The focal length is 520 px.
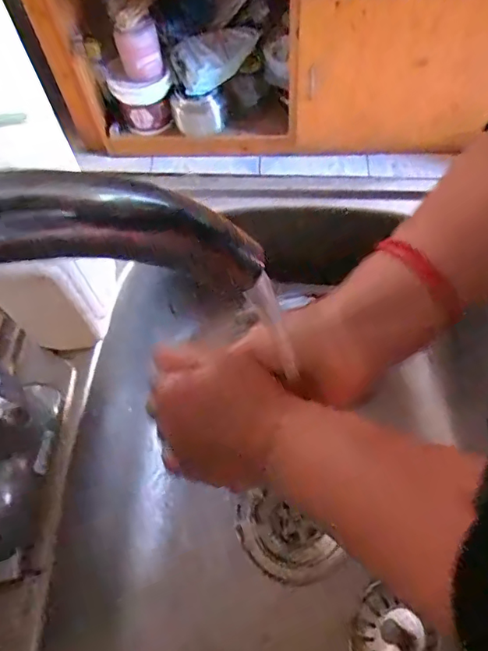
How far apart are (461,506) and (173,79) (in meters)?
1.155

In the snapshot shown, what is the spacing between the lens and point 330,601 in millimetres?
454

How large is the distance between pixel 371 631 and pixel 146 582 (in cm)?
19.1

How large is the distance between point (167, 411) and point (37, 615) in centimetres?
14.3

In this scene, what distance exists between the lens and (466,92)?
1.148 m

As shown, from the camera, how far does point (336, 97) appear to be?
1196 millimetres

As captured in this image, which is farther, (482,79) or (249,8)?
(249,8)

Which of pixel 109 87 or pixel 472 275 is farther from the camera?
pixel 109 87

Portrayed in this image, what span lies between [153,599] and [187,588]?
0.096ft

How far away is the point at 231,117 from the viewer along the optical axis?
1345 millimetres

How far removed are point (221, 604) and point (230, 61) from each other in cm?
118.9

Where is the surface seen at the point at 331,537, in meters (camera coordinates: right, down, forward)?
(0.080, 0.189, 0.473)

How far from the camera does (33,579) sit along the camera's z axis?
0.339m

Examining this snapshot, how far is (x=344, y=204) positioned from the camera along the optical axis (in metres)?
0.456

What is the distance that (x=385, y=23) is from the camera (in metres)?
1.066

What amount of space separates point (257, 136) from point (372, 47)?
16.27 inches

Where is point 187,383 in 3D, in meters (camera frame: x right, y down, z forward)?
(-0.037, 0.038, 0.354)

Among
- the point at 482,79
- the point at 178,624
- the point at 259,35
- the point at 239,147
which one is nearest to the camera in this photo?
the point at 178,624

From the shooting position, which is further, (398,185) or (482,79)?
(482,79)

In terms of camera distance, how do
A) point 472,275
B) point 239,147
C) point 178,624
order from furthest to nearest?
point 239,147 → point 178,624 → point 472,275

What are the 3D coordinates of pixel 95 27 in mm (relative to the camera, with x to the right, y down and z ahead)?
(-331, -671, 1177)

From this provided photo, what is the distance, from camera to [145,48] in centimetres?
119.0

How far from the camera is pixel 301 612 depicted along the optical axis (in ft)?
1.481
